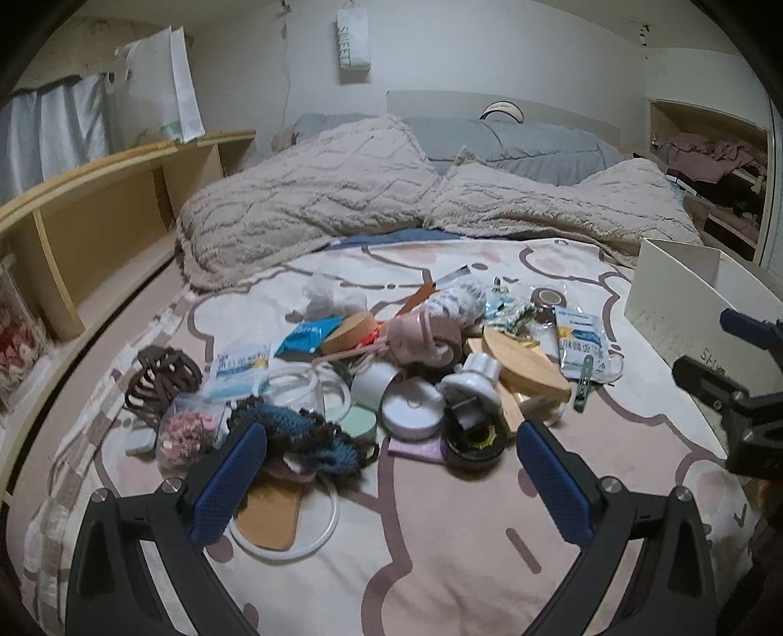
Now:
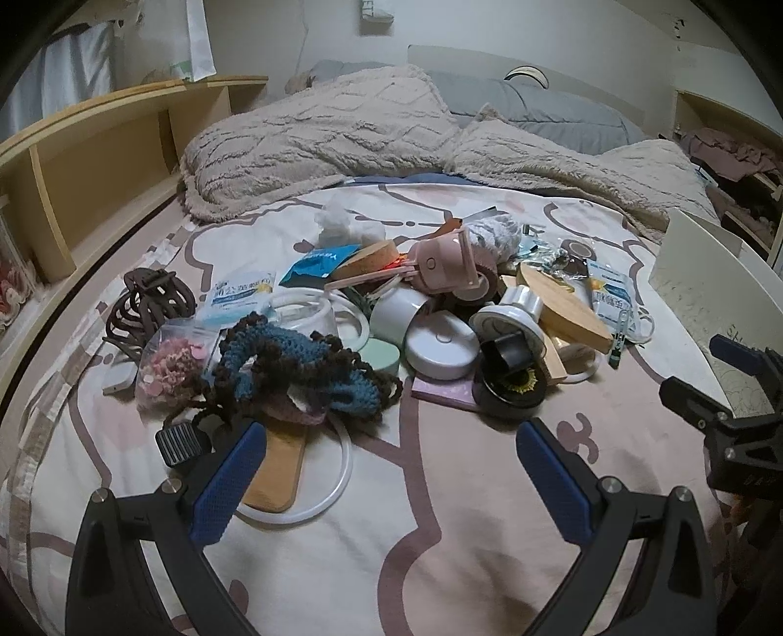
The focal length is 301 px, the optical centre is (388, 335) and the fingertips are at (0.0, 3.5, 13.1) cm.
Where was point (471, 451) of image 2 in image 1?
[438, 499]
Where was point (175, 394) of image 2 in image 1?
[191, 457]
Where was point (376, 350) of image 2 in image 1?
[356, 418]
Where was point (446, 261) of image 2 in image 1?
[410, 340]
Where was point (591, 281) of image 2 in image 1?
[558, 329]
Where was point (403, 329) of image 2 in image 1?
[378, 399]
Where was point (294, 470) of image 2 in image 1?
[292, 518]
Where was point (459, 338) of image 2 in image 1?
[428, 402]
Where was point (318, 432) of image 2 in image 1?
[311, 487]
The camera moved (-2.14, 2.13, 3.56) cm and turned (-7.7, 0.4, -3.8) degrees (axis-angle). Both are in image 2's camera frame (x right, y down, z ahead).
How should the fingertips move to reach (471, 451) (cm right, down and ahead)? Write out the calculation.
In image 1: (438, 499)
Lens distortion: large, but it mostly cancels out here
Corrected for the turn = (438, 499) rotated by (7.7, -0.4, 3.8) degrees = (424, 452)
Parallax in x = 424 - 471 = -47 px
Pixels from centre = 424 - 388 = 36 px
Depth = (focal length * move right - pixels from centre * move ahead) / parallax = (301 * (-2.14) - 36 * 3.56) / (-47) = (-644.14 - 128.16) / (-47) = -772.3 / (-47) = 16.4 cm
Right of the camera ≈ 4.9 cm
Down from the camera ≈ 6.8 cm
From the fingertips = (right, down, depth) - fingertips = (4.9, 6.8, 16.4) - (0.0, 3.5, 13.1) = (4.9, 3.3, 3.3) cm
Is that point where the fingertips would close? no
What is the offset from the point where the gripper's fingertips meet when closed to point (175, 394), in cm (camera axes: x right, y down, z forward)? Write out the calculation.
In image 1: (191, 457)
Lens distortion: too large to triangulate
Depth ≈ 15.3 cm
Right of the camera ≈ -13.4 cm
Down from the camera ≈ 3.7 cm
From the fingertips = (right, down, depth) - fingertips = (-13.4, 3.7, 15.3) - (0.0, 3.5, 13.1) = (-13.4, 0.2, 2.2) cm
Is that point where the fingertips would close? no
